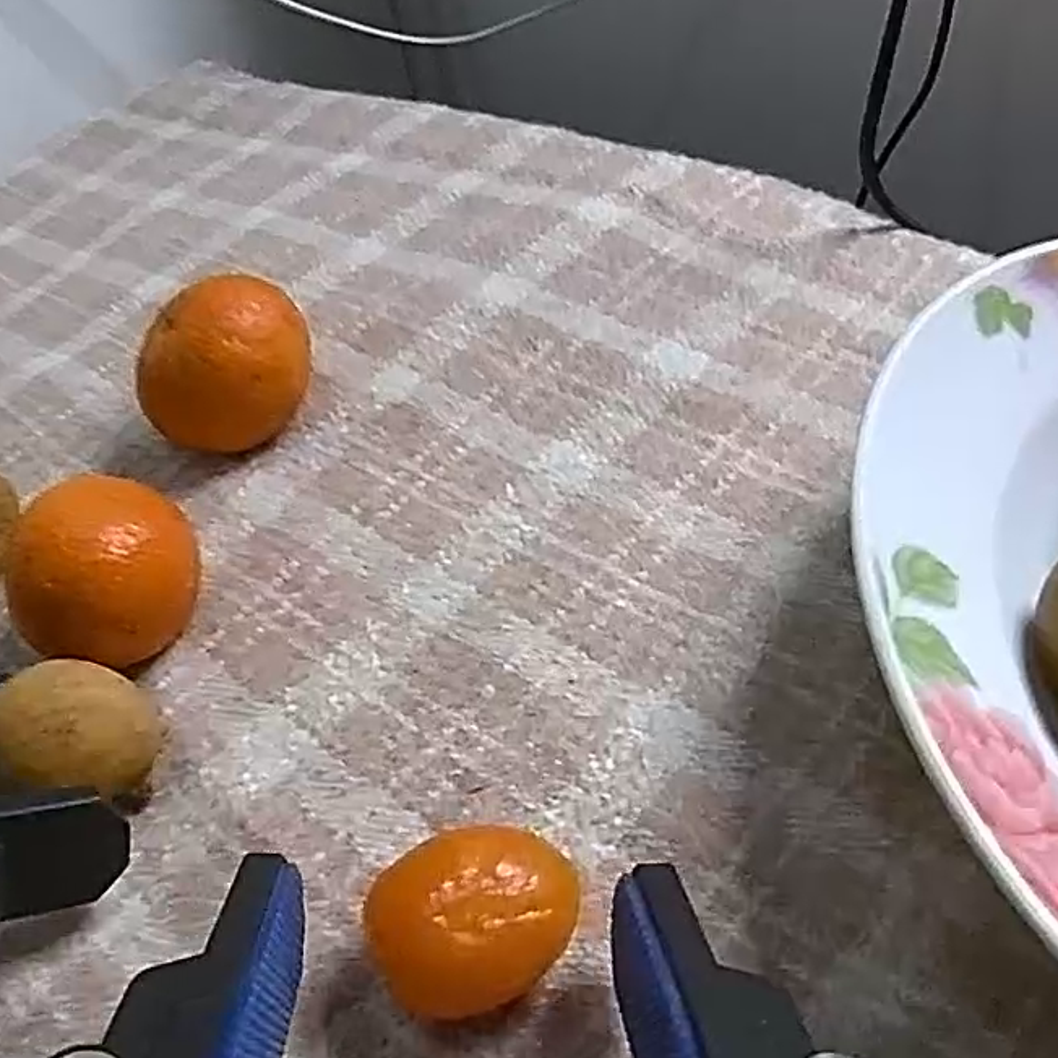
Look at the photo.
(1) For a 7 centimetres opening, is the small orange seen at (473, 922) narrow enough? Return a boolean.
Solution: true
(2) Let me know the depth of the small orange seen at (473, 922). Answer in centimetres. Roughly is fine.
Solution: 12 centimetres
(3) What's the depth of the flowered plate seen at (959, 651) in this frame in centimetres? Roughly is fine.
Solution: 12 centimetres
